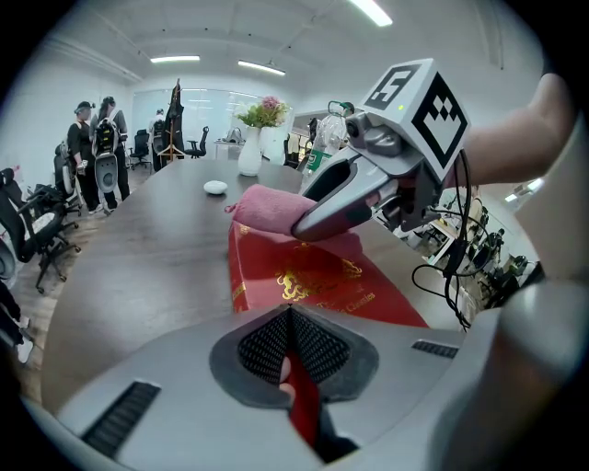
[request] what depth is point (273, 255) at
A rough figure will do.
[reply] 6 inches
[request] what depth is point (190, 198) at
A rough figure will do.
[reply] 12 inches
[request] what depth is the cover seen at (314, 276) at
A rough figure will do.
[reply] 6 inches
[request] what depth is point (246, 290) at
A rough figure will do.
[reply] 4 inches
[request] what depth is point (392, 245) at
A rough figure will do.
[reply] 14 inches
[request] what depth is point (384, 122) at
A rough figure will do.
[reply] 3 inches
